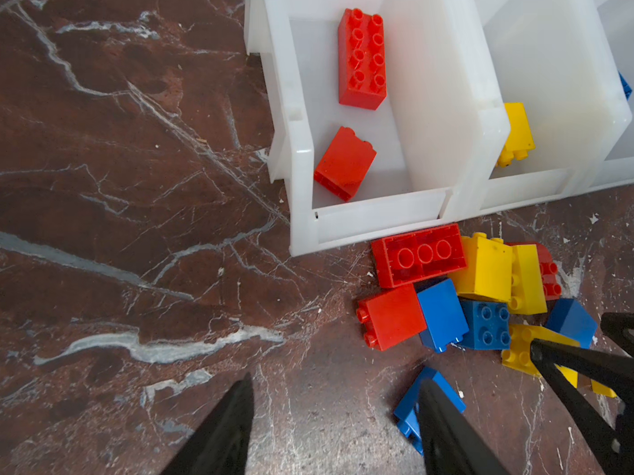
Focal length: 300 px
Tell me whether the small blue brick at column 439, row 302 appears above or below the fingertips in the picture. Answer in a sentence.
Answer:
The small blue brick at column 439, row 302 appears above the fingertips in the picture.
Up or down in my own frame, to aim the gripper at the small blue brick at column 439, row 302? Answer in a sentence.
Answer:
It's down.
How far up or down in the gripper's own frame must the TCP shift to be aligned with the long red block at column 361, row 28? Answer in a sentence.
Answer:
In gripper coordinates, the vertical correction needed to align with the long red block at column 361, row 28 is 110 mm up.
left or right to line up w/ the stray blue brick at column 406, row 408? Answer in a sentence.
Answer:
I'm going with right.
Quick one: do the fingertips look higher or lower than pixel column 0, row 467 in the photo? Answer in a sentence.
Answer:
In the photo, the fingertips appear higher than pixel column 0, row 467.
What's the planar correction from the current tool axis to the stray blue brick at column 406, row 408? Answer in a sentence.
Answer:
Move the gripper 49 mm to the right and 105 mm down.
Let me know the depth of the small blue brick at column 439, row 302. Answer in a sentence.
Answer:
I'd estimate 218 mm.
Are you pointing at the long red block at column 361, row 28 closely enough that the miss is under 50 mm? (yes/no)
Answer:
No.
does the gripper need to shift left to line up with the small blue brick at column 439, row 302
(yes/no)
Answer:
No.
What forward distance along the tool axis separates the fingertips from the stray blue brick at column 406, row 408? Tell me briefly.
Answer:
About 67 mm along the axis.
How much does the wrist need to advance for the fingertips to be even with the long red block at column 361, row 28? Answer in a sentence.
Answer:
I'd say 208 mm.
